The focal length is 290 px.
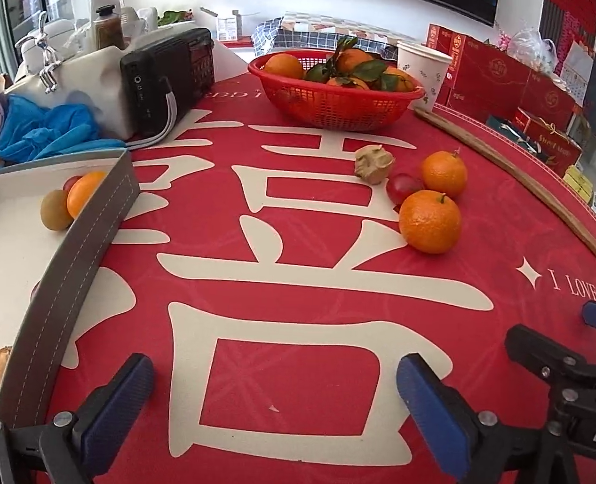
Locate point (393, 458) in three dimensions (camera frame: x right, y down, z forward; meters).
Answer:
(0.040, 0.083, 0.085)

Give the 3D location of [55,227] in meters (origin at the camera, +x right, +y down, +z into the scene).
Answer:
(-0.157, -0.015, 0.139)

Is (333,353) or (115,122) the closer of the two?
(333,353)

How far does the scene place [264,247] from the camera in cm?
15.3

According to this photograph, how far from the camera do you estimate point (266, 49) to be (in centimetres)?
121.4

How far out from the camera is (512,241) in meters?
0.176

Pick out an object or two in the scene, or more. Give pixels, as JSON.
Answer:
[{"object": "radio", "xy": [173, 76]}]

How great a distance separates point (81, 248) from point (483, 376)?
0.212 meters

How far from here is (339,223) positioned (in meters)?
0.169

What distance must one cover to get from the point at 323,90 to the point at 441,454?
0.729ft

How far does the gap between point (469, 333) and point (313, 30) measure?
1.508m

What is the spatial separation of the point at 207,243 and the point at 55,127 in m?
0.211

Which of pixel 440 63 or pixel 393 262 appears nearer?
pixel 393 262

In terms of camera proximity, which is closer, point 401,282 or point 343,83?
point 401,282

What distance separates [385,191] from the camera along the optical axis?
0.194 meters

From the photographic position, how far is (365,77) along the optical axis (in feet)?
0.718

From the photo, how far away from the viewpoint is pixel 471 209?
19.4 cm

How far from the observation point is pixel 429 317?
5.11 inches
